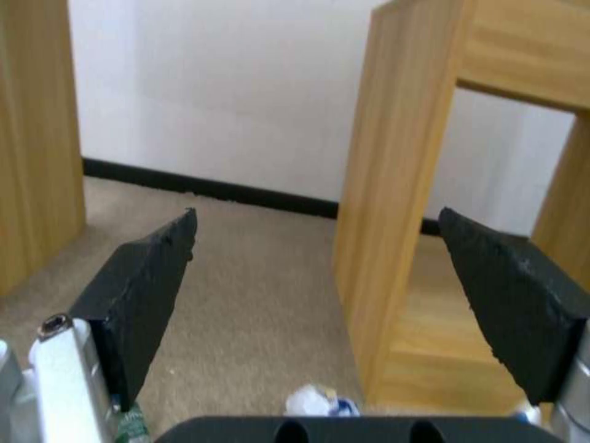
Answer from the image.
From the carton located at (316, 402) to the low shelf located at (394, 185) it is 25.4 cm.
Checking the carton located at (316, 402) against the point at (286, 283), the farther from the camera turns out to be the point at (286, 283).
In the real scene, the point at (444, 356) and the point at (286, 283) are separated by 36.6 cm, point to point.
